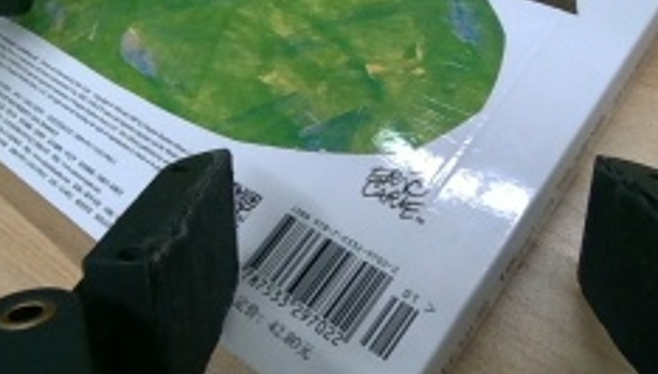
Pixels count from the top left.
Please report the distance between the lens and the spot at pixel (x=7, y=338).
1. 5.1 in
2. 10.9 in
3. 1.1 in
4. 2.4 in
4
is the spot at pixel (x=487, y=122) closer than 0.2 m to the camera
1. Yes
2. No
1
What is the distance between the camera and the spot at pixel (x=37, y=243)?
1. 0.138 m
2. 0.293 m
1
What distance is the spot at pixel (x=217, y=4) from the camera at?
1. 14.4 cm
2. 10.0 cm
1
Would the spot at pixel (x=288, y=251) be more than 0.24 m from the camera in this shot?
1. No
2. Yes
1
